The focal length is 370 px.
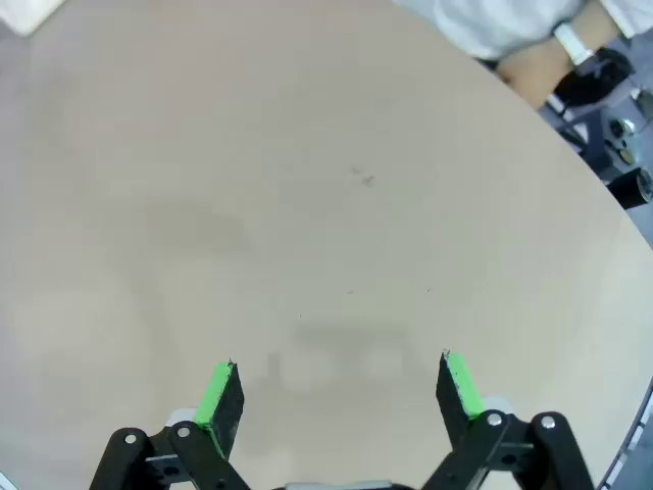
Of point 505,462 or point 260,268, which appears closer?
point 505,462

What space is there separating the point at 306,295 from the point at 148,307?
0.370 ft

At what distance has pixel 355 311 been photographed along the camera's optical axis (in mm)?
259

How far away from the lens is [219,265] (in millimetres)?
250

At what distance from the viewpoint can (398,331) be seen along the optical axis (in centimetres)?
26.1

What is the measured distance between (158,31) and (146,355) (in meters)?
0.280

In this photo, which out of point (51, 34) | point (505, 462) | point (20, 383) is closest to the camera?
point (505, 462)

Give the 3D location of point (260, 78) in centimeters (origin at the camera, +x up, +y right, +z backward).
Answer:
(14.4, -5.7, -27.8)

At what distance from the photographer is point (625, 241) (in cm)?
31.3

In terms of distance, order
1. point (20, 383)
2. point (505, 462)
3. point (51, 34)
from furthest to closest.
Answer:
point (51, 34) > point (20, 383) > point (505, 462)

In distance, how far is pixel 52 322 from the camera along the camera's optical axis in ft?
0.735

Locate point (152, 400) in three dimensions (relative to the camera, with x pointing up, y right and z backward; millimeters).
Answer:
(-103, -125, -227)

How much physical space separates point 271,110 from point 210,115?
1.91 inches

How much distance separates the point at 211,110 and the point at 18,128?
0.194m

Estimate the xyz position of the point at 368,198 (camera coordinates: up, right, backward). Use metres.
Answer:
(0.041, 0.029, -0.274)

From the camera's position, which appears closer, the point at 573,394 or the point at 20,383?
the point at 20,383

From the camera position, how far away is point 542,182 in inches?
11.94

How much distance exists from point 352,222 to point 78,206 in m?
0.214

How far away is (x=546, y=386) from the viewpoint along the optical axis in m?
0.271

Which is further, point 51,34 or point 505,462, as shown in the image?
point 51,34

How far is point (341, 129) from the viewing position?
0.281 meters

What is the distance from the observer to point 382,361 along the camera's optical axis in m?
0.256

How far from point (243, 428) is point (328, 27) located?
33.9cm
